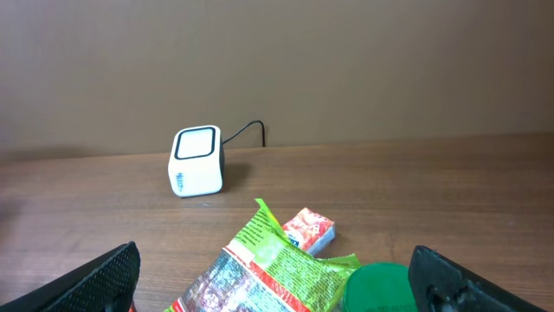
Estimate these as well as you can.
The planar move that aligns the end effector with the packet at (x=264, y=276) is 1.0 centimetres left and 13.6 centimetres down.
